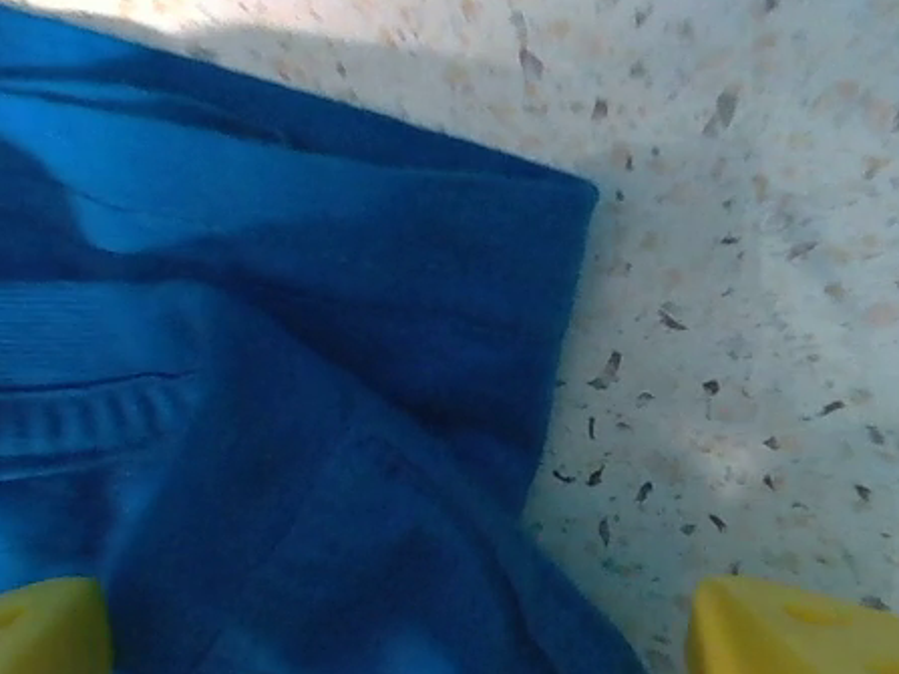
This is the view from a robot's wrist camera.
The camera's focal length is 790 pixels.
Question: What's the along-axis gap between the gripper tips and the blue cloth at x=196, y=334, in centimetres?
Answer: 2.3 centimetres

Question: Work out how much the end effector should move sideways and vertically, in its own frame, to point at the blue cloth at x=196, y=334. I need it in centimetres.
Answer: left: 2.6 centimetres and up: 2.5 centimetres

